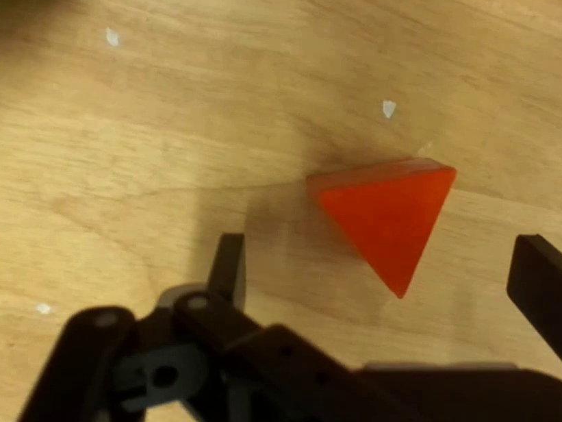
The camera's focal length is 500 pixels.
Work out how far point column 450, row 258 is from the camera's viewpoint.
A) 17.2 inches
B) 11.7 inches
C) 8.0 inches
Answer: C
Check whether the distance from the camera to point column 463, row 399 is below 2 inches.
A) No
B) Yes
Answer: A
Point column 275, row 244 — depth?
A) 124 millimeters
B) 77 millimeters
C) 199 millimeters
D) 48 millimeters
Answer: C
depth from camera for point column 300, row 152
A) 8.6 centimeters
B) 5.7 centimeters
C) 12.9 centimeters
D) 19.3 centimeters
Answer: D
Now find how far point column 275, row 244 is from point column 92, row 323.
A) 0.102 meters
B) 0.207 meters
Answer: A
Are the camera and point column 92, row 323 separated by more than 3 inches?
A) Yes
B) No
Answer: A
